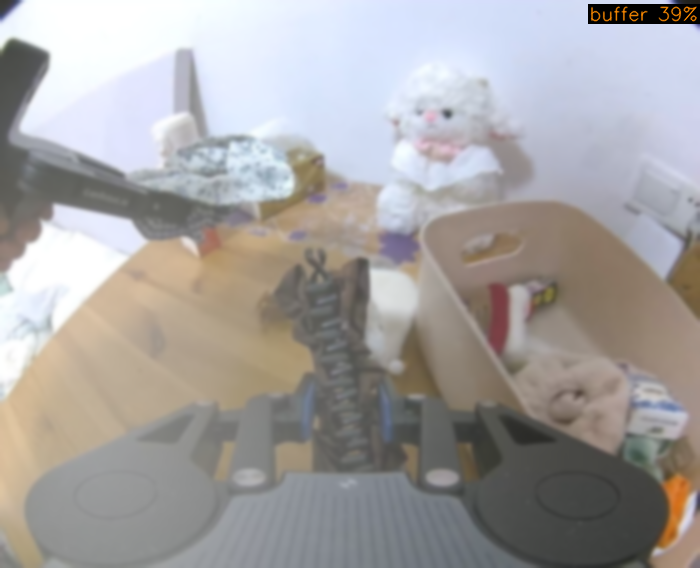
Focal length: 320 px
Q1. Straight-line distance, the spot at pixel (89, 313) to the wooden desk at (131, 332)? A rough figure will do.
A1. ~11cm.

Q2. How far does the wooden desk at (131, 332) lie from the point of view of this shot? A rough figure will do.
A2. ~32cm.

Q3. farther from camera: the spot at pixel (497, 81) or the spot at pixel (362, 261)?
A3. The spot at pixel (497, 81).

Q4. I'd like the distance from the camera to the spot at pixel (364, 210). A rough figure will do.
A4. ~47cm.

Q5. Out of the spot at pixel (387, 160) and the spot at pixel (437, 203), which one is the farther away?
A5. The spot at pixel (387, 160).

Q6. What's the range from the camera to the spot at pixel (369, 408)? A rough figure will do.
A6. ~12cm.

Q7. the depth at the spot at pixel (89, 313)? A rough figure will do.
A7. ~35cm.

